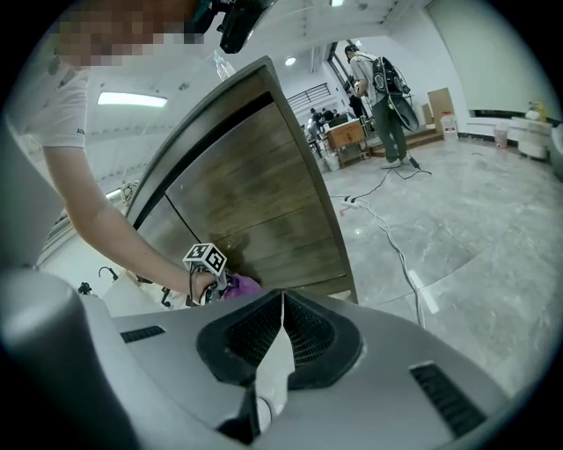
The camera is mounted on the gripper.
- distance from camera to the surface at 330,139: 86.1 inches
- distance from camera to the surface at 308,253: 13.1 inches
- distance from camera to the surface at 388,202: 33.6 inches
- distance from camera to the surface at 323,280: 14.8 inches
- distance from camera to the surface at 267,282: 16.2 inches
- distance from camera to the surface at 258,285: 16.5 inches
